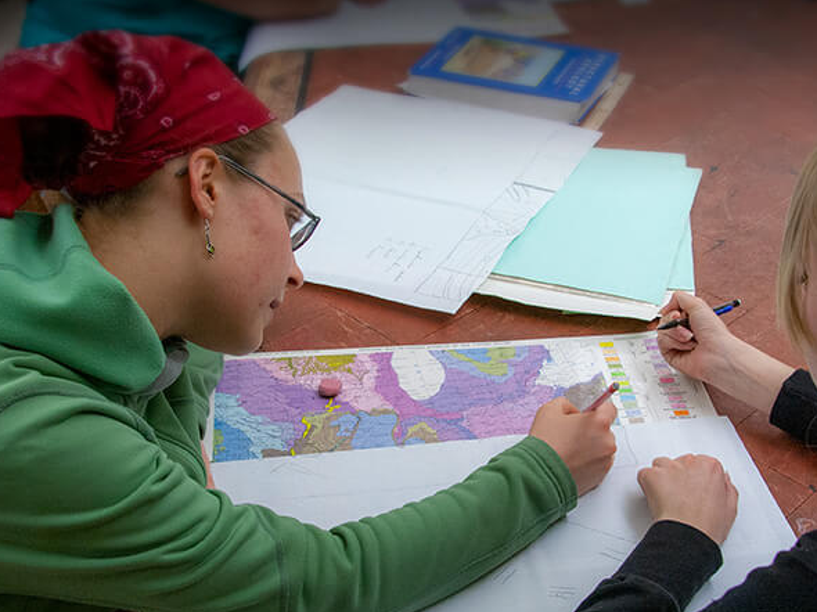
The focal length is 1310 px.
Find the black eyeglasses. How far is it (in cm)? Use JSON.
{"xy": [303, 213], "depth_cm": 111.0}
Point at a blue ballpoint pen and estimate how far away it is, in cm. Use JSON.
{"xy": [686, 320], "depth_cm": 128.7}
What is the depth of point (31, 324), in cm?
95.7
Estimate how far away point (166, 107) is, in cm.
99.6
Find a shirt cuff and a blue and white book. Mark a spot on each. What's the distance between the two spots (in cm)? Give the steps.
Shirt cuff: at (675, 560), depth ≈ 104.0 cm
Blue and white book: at (514, 75), depth ≈ 175.5 cm
Difference in the image plane ≈ 52.0 cm
Depth difference = 175.5 - 104.0 = 71.5 cm
Distance = √(difference in the image plane² + depth difference²) = √(52.0² + 71.5²) = 88.4 cm
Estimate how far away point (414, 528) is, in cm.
103.7
